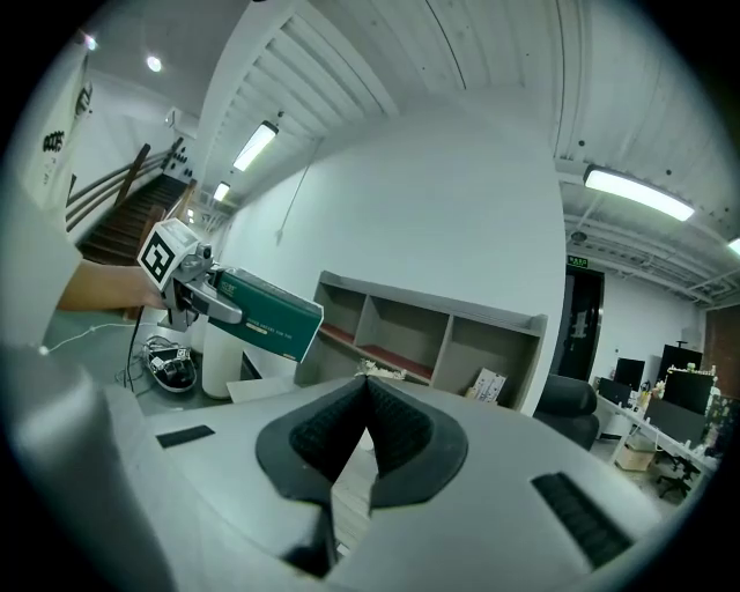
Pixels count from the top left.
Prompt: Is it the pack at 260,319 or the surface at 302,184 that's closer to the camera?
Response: pack at 260,319

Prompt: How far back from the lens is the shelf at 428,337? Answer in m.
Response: 0.656

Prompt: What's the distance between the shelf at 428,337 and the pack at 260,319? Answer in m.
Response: 0.595

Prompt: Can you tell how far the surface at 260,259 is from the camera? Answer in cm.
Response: 178.0

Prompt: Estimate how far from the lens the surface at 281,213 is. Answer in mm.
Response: 1716

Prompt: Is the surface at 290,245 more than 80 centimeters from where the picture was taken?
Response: yes

